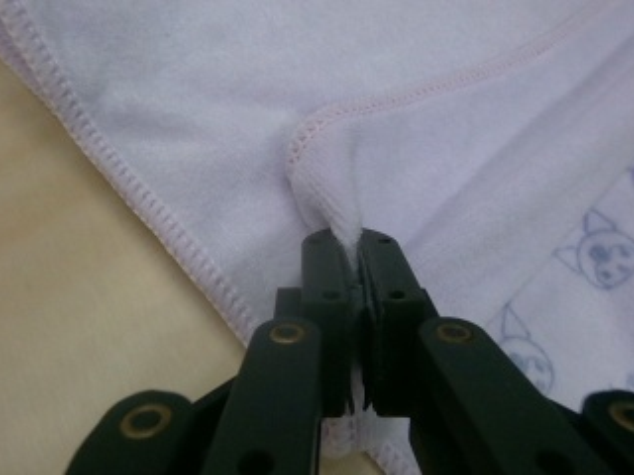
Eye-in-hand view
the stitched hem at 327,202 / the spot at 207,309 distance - 4.3 centimeters
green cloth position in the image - Green cloth not found
